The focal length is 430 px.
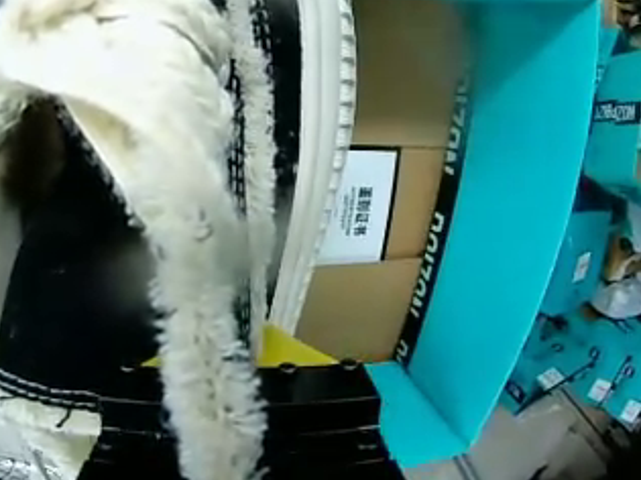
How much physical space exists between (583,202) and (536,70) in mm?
1170

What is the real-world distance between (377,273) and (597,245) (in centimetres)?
131.3

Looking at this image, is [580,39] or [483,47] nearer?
[580,39]

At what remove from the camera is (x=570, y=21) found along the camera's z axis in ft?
0.759

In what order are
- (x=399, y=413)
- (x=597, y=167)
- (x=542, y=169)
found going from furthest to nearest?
1. (x=597, y=167)
2. (x=399, y=413)
3. (x=542, y=169)

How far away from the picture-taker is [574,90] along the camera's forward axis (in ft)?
0.798

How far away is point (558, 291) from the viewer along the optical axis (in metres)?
1.354

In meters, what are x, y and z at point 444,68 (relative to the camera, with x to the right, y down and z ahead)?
(0.116, -0.148, 0.352)

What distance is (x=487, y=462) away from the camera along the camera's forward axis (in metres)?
2.230

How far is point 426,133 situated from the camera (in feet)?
1.238

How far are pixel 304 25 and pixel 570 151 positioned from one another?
0.248m

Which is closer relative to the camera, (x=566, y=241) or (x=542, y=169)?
(x=542, y=169)

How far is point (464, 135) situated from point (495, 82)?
58mm

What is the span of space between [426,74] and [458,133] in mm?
60

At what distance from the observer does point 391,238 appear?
0.420 metres

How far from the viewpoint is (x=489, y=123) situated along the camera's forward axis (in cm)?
32.9

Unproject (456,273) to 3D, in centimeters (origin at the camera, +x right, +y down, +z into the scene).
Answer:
(12.7, 3.4, 38.7)

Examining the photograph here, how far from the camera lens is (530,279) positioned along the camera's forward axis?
30.4cm

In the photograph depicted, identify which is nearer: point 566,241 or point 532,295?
point 532,295

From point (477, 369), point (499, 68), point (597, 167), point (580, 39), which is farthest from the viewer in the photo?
point (597, 167)

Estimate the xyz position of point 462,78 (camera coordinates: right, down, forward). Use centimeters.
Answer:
(13.3, -13.8, 35.2)

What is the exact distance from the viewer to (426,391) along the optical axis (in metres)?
0.435

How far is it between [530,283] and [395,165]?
162 millimetres
